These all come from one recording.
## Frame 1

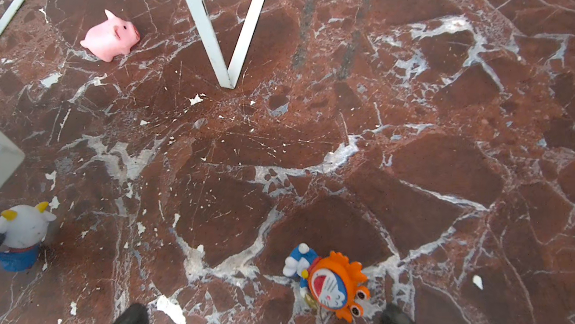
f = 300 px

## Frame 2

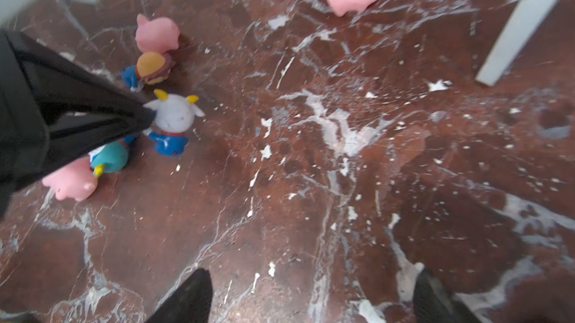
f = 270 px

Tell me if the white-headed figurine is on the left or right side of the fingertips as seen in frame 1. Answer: Left.
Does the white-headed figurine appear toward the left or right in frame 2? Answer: Left.
